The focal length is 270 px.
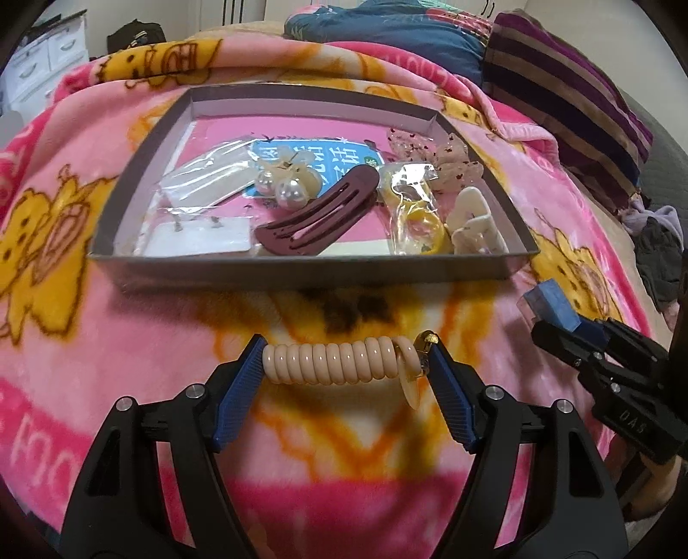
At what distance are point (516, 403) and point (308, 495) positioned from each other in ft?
0.324

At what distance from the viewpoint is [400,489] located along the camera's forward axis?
0.325 ft

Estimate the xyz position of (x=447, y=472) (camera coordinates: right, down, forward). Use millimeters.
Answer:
(57, 110, 108)

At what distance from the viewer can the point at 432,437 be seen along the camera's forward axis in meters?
0.118

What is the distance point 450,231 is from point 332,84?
12.54 inches

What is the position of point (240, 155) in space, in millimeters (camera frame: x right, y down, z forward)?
(-77, -88, 173)

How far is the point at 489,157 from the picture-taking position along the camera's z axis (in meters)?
0.317

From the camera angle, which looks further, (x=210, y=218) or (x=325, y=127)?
(x=325, y=127)

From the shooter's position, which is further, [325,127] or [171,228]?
[325,127]

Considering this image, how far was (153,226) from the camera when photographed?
0.146m

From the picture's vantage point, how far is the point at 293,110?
25.2 cm

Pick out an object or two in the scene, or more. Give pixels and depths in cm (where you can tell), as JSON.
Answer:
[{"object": "beige spiral hair tie", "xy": [332, 361]}, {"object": "blue quilt", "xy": [387, 30]}, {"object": "bag", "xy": [419, 222], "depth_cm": 17.9}, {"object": "striped purple pillow", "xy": [568, 86]}, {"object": "grey shallow box", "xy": [300, 270], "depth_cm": 12.5}, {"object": "maroon hair clip", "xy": [318, 213], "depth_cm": 17.0}]

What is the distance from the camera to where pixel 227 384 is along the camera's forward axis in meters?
0.078

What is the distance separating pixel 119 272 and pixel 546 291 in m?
0.251

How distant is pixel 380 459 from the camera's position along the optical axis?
0.353ft

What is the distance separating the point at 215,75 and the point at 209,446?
0.461 meters

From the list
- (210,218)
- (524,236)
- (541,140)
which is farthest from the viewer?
(541,140)

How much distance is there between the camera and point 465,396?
0.238ft
